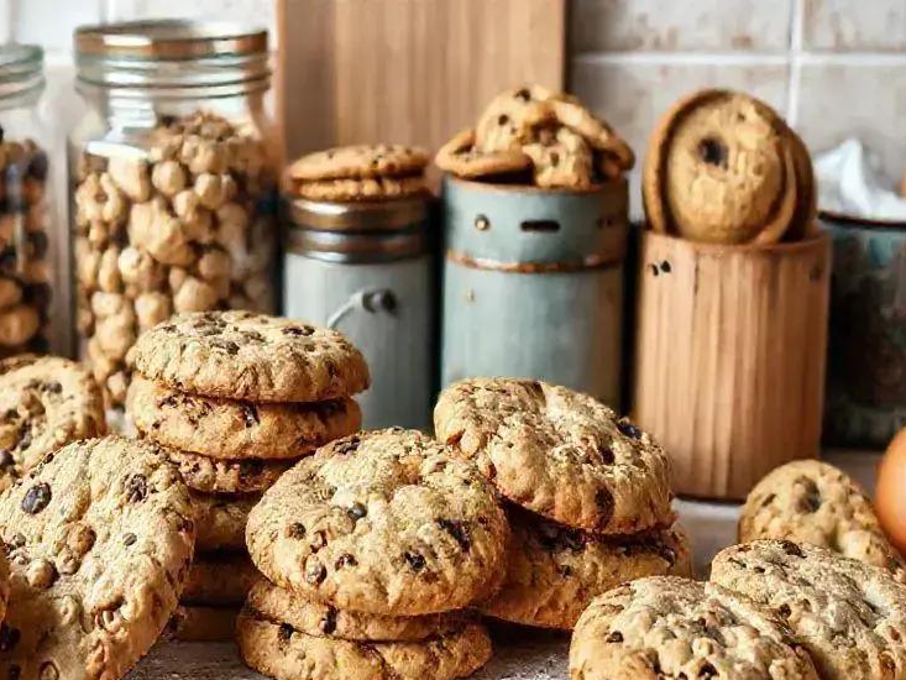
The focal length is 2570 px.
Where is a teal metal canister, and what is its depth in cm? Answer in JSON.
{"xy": [368, 294], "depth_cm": 98.7}
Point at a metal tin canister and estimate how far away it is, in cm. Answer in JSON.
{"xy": [883, 327], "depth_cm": 101.3}
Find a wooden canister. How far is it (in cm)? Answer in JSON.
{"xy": [731, 357], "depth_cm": 96.2}
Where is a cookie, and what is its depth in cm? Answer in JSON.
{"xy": [84, 574], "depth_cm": 81.3}
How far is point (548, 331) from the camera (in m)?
0.973
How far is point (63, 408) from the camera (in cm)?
90.5
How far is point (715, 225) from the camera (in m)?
0.955
